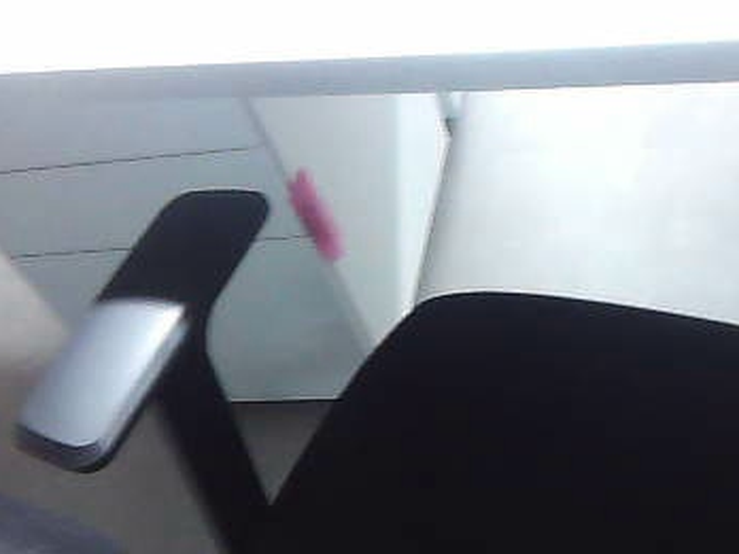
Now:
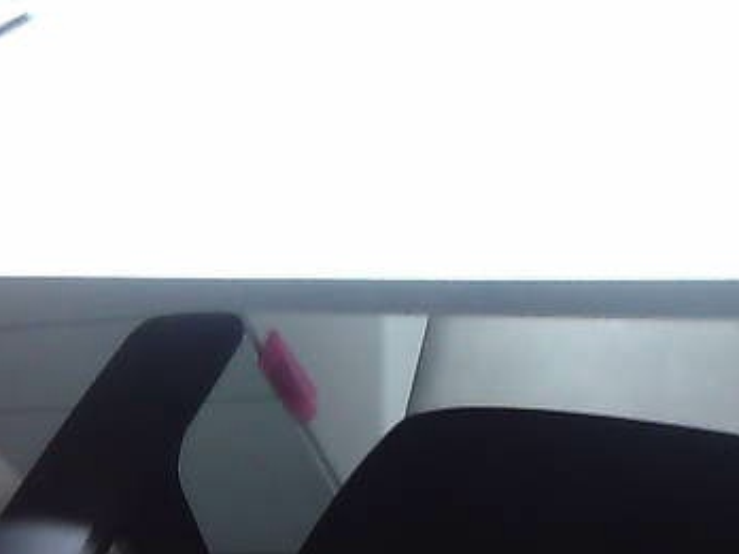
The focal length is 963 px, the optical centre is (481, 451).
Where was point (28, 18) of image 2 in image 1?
out of view
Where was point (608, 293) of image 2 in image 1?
[637, 61]
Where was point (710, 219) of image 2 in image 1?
out of view
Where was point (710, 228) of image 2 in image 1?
[726, 1]
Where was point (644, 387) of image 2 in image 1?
[651, 236]
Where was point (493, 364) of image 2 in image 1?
[505, 218]
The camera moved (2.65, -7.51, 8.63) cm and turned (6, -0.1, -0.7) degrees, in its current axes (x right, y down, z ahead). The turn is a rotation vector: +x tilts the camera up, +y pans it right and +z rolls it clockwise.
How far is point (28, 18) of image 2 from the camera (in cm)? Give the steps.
In image 1: out of view, so can't triangulate
Estimated depth ≈ 76.8 cm
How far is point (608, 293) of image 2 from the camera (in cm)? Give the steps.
In image 1: (637, 61)
Lens distortion: small
With the camera's turn undone = (637, 61) rotated by (-6, 0.1, 0.7) degrees = (637, 176)
Parallax in y = 176 - 293 = -117 px
Pixels from centre = 176 - 451 = -275 px
Depth = (focal length * move down - pixels from centre * move ahead) / parallax = (963 * (-7.51) - (-275) * 8.63) / (-117) = (-7232.13 - (-2373.25)) / (-117) = -4858.88 / (-117) = 41.5 cm
